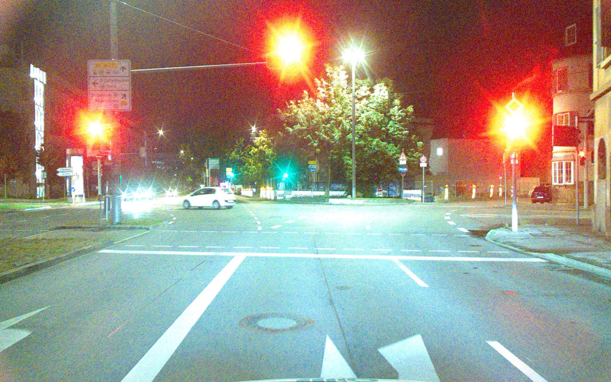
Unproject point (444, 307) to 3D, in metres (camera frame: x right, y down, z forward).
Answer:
(1.74, 1.48, 6.67)

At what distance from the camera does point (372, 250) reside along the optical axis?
1253 centimetres

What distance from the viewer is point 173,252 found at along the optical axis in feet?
39.0

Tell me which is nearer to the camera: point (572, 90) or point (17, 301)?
point (17, 301)

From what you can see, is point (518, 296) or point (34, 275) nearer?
point (518, 296)

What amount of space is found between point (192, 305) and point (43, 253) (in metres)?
5.47

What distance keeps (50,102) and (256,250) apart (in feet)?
260

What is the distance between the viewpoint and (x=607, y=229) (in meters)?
14.5

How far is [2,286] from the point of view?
783cm

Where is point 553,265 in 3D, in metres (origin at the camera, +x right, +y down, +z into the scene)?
(4.87, 1.49, 10.29)

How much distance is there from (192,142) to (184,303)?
203 ft

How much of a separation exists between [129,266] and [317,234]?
7.92 meters

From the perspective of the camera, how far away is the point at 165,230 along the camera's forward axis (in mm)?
18007

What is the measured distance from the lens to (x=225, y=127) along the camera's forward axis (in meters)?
65.5

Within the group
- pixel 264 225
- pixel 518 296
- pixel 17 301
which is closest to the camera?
pixel 17 301

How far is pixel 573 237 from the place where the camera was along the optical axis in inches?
568

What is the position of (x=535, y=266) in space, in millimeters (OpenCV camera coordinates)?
(4393, 1472, 10042)

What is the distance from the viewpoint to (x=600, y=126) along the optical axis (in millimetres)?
15270

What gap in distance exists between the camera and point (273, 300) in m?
7.17

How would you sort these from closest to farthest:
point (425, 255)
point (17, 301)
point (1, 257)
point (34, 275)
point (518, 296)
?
1. point (17, 301)
2. point (518, 296)
3. point (34, 275)
4. point (1, 257)
5. point (425, 255)

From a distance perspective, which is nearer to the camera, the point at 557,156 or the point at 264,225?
the point at 264,225

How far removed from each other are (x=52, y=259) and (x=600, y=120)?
15.0m

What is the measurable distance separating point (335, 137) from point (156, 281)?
37568mm
